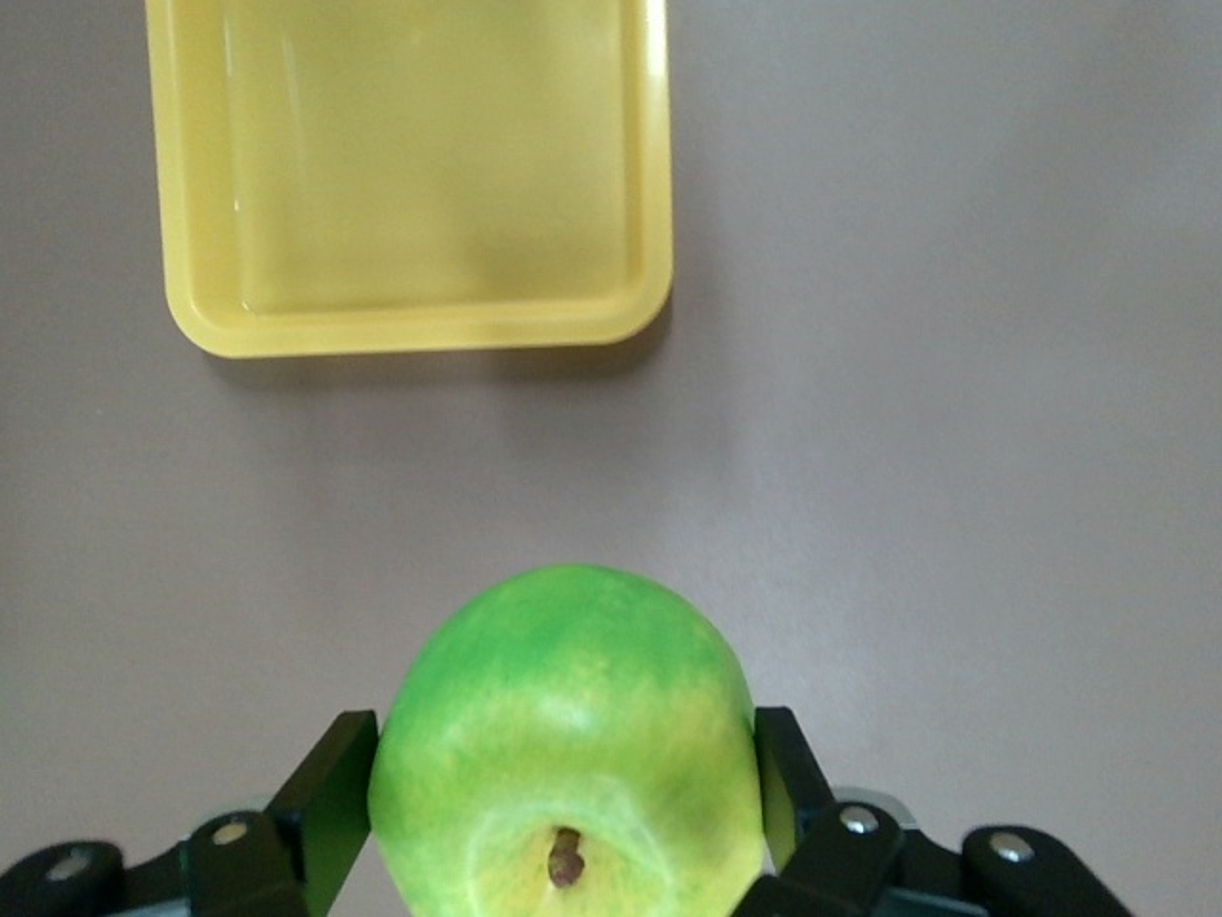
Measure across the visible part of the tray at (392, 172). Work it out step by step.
True size ≈ 26.1 cm
Edge pixels: (159, 179), (669, 167)
Size in pixels = √((669 − 159)² + (179 − 167)²) = 510 px
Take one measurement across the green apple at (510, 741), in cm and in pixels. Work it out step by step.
True size ≈ 6.6 cm
Edge pixels: (380, 741), (751, 741)
Size in pixels = 751 − 380 = 371 px
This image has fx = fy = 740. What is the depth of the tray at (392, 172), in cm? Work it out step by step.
Distance = focal length × true size ÷ size in pixels = 740 × 26.1 ÷ 510 = 37.9 cm
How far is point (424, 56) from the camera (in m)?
0.382
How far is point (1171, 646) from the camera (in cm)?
36.1
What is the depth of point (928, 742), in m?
0.378
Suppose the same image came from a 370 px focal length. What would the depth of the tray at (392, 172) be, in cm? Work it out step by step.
Distance = focal length × true size ÷ size in pixels = 370 × 26.1 ÷ 510 = 18.9 cm
